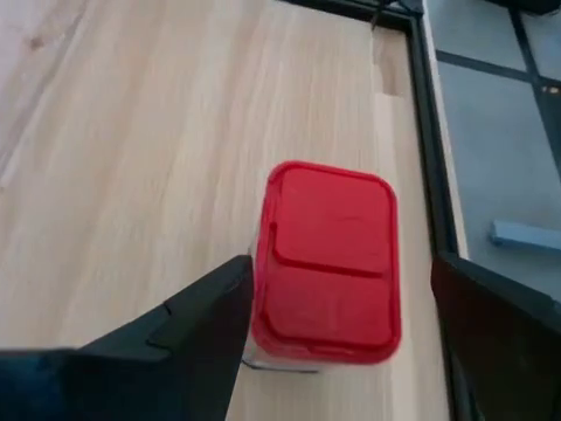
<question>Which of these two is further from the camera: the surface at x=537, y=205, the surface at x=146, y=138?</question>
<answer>the surface at x=537, y=205</answer>
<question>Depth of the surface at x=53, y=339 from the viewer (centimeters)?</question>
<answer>17.1 cm</answer>
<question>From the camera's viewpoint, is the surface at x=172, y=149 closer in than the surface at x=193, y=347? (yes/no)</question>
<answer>no</answer>
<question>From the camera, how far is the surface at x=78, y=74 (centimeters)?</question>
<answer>23.5 cm</answer>
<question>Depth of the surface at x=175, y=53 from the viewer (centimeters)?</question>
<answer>25.5 cm</answer>
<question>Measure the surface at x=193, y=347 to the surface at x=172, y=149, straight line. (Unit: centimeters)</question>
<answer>17.4 cm</answer>
